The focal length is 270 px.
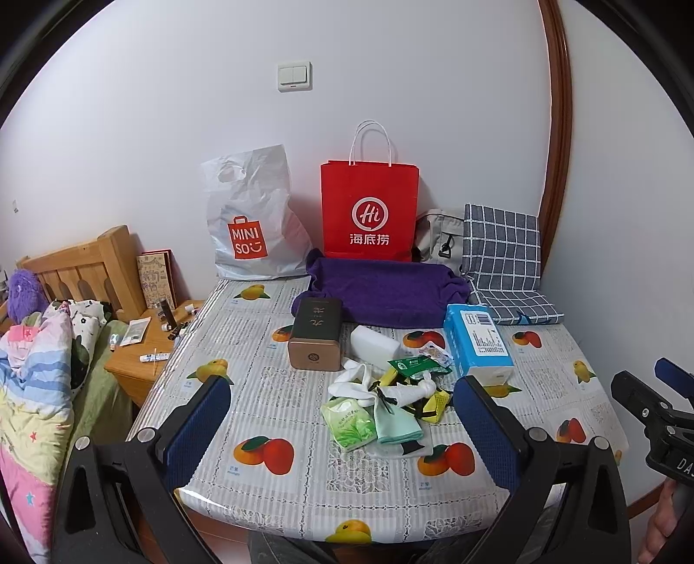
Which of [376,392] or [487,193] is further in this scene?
[487,193]

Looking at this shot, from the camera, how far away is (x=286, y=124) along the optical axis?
584 mm

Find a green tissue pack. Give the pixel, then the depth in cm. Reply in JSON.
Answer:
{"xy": [349, 423], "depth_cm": 32.7}

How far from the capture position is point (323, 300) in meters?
0.48

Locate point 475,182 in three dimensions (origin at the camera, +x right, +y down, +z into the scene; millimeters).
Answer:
(389, -351, 660)

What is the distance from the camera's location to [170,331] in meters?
0.73

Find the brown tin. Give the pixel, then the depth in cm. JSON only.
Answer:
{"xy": [314, 336], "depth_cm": 40.6}

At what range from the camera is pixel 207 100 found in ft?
1.71

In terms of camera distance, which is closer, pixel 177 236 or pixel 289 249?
pixel 289 249

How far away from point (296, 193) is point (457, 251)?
1.521ft

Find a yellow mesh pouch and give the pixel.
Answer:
(438, 404)

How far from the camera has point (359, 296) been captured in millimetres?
596

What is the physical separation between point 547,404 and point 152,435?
0.53 metres

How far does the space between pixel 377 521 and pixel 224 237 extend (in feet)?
2.04

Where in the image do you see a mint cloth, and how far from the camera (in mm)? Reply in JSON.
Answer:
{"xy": [397, 423], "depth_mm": 328}

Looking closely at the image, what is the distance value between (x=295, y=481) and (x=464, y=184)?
2.636 feet

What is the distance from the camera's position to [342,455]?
310 mm

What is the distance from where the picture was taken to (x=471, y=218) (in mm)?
561

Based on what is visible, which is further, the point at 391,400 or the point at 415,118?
the point at 415,118

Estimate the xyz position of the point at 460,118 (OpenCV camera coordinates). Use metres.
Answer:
(0.325, -0.505, 0.556)

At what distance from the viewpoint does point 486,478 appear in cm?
26.2

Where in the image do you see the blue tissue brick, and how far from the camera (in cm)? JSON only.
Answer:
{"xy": [477, 343], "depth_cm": 39.9}
